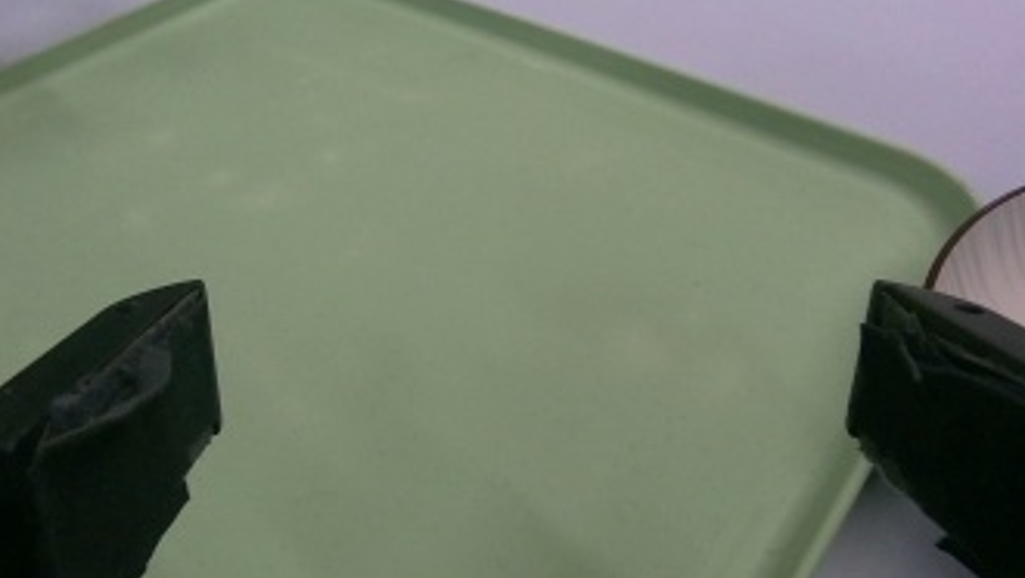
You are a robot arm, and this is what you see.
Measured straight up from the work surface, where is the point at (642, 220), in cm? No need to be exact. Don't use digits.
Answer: zero centimetres
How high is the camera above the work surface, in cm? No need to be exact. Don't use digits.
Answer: sixteen centimetres
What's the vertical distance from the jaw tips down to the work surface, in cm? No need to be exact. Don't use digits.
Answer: seven centimetres
